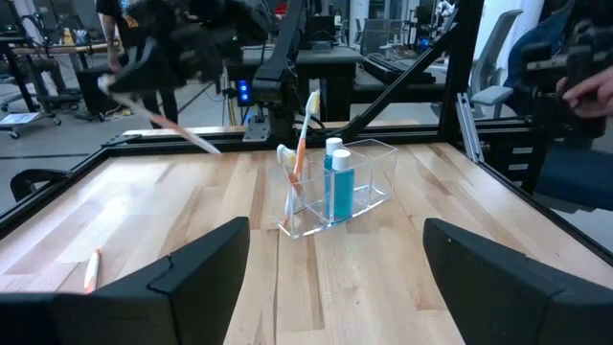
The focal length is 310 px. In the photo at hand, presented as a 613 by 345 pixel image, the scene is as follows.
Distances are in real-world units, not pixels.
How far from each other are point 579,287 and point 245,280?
30.4 centimetres

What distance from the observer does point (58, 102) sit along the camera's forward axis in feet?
11.996

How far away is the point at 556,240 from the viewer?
0.374 meters

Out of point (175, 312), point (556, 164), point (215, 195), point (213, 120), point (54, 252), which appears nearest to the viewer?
point (175, 312)

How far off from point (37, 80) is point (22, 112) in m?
0.451

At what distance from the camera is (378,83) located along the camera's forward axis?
3.085ft

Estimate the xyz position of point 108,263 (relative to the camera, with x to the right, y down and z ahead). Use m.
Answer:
(-0.229, 0.100, 0.351)

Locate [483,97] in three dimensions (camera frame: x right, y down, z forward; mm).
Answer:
(823, -370, 1457)

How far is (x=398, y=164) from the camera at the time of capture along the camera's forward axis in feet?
1.888

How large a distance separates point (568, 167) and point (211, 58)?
4.032 feet

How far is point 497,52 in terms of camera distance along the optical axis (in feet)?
6.977

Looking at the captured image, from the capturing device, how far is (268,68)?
0.579m

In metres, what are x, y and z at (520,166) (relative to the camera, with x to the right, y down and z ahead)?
(0.477, -0.021, 0.694)

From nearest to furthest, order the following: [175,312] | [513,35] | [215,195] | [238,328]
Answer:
[175,312]
[238,328]
[215,195]
[513,35]

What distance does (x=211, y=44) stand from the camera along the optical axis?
14.12 inches

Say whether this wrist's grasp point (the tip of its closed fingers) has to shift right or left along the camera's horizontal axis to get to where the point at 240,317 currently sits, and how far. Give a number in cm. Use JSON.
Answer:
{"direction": "left", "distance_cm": 7.3}

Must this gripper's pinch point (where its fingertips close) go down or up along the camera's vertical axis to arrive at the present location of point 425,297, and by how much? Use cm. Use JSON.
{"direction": "down", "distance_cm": 10.0}

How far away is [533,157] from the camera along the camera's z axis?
688 millimetres

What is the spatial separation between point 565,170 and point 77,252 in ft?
4.365

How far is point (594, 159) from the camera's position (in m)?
1.103

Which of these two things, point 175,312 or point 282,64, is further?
point 282,64

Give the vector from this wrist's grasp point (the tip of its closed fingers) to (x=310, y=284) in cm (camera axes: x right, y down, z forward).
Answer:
(-0.9, 9.3, 21.0)

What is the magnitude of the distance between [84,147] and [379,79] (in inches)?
124.56

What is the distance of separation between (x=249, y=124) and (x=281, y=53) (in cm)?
20.1

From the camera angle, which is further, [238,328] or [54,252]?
[54,252]

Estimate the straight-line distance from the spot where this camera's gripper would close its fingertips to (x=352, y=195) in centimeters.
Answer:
32.7

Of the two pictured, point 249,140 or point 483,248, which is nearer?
point 483,248
